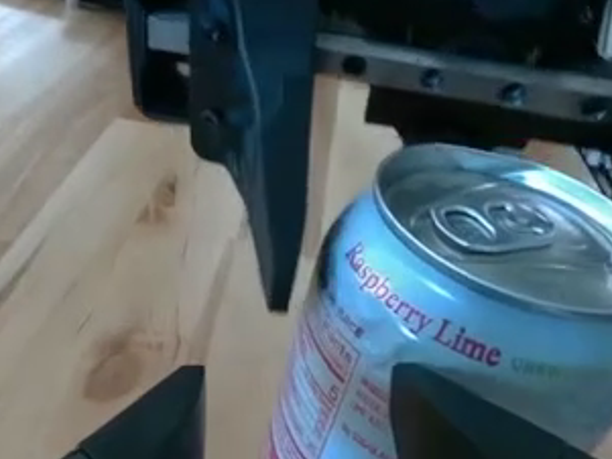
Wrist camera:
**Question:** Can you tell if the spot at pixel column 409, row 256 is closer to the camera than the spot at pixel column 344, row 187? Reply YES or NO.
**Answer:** YES

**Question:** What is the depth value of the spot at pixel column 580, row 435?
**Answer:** Roughly 10.9cm from the viewpoint.

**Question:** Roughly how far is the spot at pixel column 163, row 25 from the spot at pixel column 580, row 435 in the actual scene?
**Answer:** Estimated: 13.3cm.

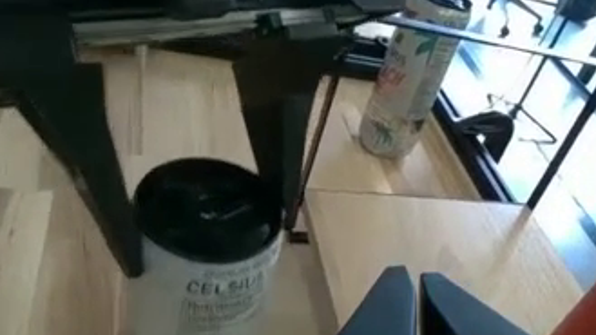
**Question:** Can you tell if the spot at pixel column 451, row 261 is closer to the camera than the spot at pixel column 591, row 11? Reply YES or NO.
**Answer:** YES

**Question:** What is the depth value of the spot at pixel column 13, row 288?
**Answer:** Roughly 36.0cm from the viewpoint.

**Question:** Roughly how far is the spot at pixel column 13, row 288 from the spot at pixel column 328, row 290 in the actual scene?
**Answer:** Estimated: 18.3cm.

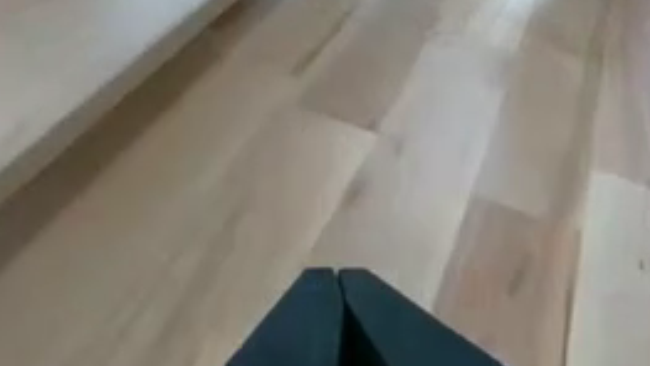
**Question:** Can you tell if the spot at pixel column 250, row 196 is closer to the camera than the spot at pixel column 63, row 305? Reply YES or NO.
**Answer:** NO

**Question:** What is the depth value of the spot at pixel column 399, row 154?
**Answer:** Roughly 33.2cm from the viewpoint.

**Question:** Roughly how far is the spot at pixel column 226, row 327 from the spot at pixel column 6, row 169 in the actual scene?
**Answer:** Estimated: 7.9cm.

